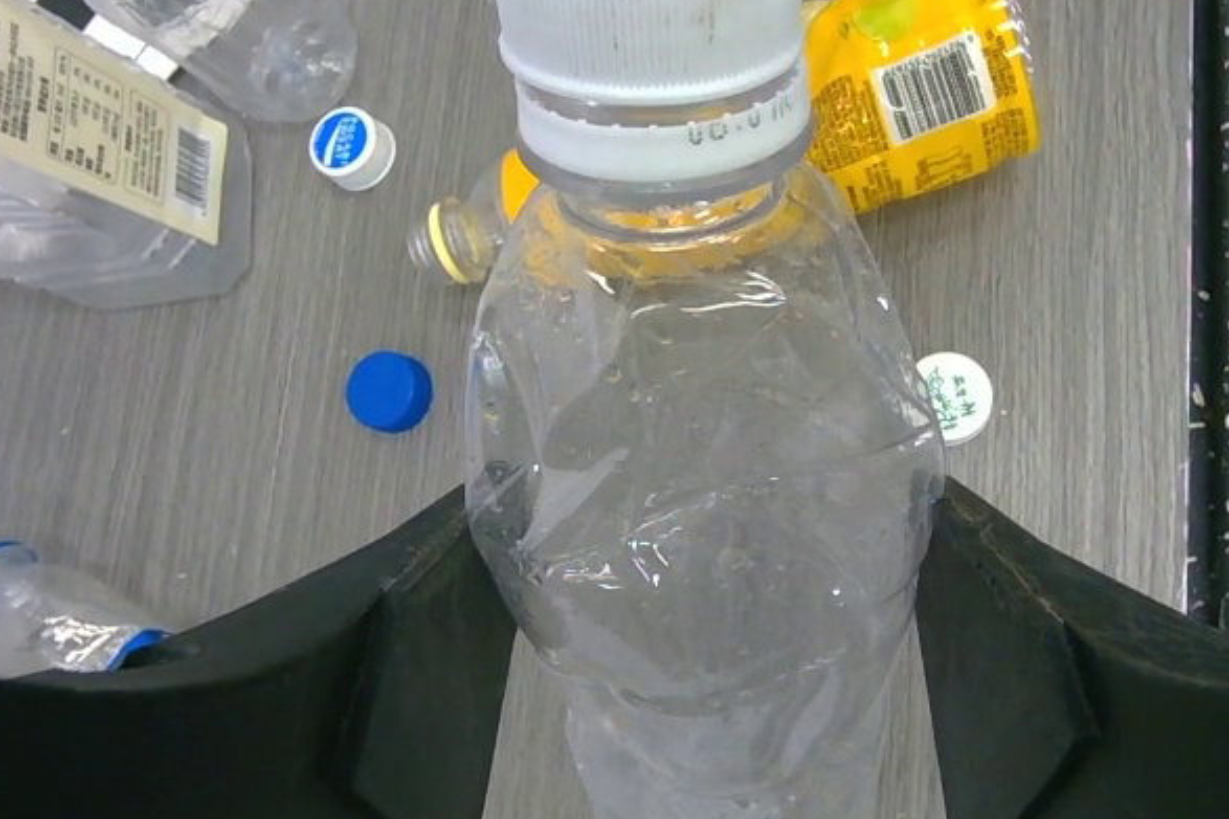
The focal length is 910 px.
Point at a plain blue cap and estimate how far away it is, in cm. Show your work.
Pixel: (392, 380)
Endpoints: (351, 379), (430, 405)
Apparent size = √((430 − 351)² + (405 − 379)²) = 83 px
Real size ≈ 3.1 cm
Depth = focal length × real size ÷ apparent size = 910 × 3.1 ÷ 83 = 34.0 cm
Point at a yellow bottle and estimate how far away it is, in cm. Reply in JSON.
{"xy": [915, 49], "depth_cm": 26.2}
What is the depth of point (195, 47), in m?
0.323
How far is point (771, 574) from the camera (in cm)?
11.2
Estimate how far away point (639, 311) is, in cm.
9.9
